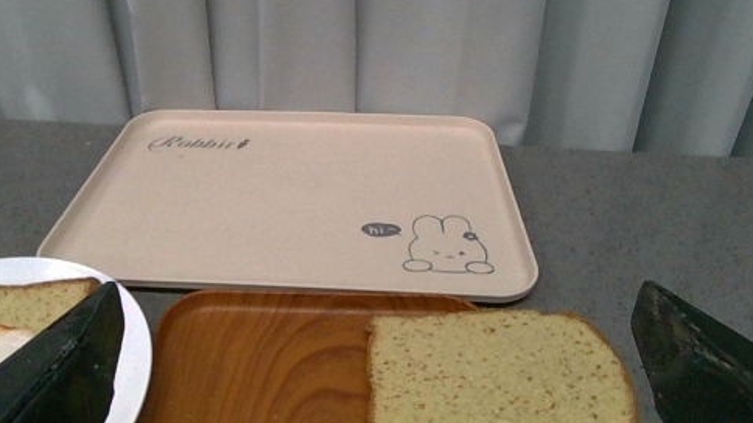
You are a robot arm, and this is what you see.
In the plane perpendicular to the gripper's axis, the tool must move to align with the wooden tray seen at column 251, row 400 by five centimetres left and twenty-four centimetres down.
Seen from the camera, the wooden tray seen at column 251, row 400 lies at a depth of thirty-seven centimetres.
